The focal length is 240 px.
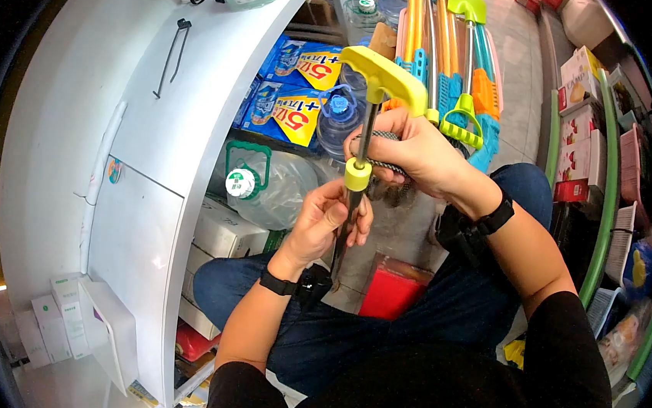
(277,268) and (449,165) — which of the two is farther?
(277,268)

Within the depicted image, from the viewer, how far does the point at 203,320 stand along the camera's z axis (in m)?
0.60

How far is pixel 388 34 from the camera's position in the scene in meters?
0.50

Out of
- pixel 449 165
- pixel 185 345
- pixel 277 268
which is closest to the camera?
pixel 449 165

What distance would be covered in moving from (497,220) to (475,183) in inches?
2.24

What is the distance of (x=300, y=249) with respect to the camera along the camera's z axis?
30.9 cm

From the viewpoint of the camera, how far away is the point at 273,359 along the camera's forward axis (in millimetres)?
410

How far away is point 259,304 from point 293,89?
2.419ft

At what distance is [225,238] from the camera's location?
585 millimetres

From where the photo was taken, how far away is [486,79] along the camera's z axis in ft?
1.12

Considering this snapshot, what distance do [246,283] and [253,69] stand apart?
42.6cm

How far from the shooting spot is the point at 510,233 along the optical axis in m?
0.22

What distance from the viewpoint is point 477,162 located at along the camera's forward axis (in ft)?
1.06

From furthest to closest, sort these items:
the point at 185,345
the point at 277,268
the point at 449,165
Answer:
the point at 185,345
the point at 277,268
the point at 449,165

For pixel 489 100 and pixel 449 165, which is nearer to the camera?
pixel 449 165

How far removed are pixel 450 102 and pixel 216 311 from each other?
0.58 meters

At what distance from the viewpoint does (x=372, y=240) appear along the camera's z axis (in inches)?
34.32

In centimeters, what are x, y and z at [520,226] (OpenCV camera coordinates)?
(23.3, 1.9, 21.4)

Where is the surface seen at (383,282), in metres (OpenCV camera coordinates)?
(0.144, 0.193, 0.555)

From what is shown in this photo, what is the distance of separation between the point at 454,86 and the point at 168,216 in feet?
1.95

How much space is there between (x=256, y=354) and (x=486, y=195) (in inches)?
15.57

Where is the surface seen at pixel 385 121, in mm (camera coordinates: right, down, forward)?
(59, -84, 223)
